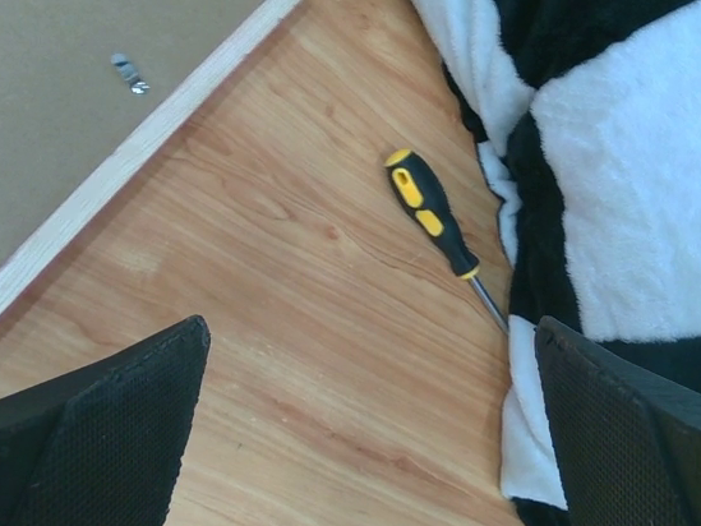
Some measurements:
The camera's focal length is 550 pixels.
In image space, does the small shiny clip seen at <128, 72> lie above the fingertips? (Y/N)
Y.
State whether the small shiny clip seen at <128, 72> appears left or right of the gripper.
Left.
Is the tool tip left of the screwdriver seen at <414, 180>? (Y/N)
Y.
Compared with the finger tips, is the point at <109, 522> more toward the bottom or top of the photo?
Bottom.
